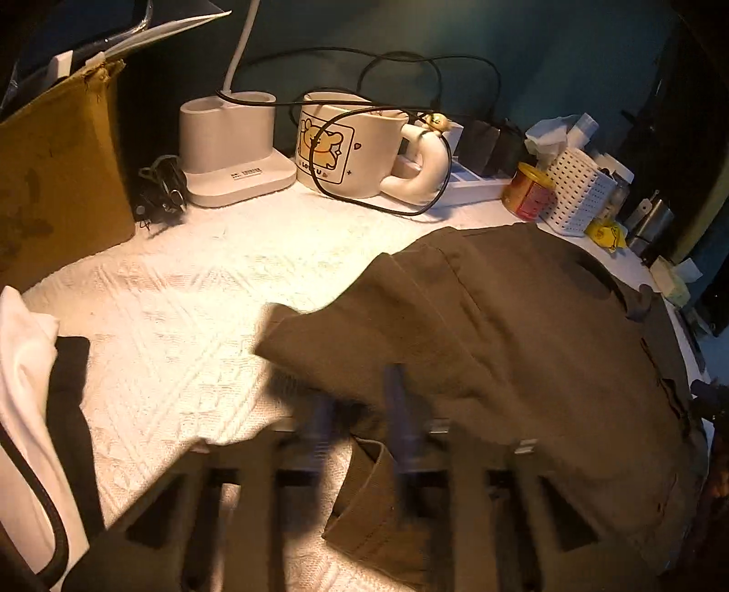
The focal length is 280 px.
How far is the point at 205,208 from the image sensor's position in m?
0.179

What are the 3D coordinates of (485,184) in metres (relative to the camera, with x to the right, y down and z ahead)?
(0.138, -0.132, 0.276)

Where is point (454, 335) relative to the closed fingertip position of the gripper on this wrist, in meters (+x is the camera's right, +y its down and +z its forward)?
(0.047, -0.017, 0.006)

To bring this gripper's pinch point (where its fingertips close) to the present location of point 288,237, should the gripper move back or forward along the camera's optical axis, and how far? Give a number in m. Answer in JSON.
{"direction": "forward", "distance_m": 0.049}

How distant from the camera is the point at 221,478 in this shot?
0.063m

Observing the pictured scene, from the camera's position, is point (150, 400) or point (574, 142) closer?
point (150, 400)

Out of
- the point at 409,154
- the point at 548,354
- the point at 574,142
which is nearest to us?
the point at 548,354

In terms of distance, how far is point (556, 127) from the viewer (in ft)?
0.773

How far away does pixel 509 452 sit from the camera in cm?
6.5

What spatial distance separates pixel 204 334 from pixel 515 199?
1.133 ft

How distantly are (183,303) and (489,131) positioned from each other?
1.058 feet

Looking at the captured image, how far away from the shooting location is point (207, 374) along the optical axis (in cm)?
11.1

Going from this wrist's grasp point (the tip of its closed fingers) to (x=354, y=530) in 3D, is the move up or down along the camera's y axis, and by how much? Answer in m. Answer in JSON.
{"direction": "down", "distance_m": 0.043}

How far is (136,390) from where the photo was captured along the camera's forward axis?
0.094 meters

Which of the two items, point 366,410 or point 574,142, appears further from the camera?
point 574,142

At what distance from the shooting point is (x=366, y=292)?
0.125 meters

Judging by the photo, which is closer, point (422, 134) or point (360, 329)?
point (360, 329)

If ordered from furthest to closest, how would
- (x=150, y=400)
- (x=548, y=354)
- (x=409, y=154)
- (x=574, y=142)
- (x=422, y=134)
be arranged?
(x=574, y=142), (x=409, y=154), (x=422, y=134), (x=548, y=354), (x=150, y=400)

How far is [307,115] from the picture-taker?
186mm

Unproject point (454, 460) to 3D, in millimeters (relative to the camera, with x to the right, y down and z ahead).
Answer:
(24, 42, 62)

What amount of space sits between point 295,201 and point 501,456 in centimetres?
21.1

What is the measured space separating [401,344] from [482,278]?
9.2 centimetres

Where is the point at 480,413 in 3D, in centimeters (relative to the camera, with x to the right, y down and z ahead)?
(5.8, 5.6, 12.2)

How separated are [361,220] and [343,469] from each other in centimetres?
17.1

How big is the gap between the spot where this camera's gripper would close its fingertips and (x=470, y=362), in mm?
55

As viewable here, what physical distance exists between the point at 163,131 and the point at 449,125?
0.252 meters

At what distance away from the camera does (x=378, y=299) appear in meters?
0.125
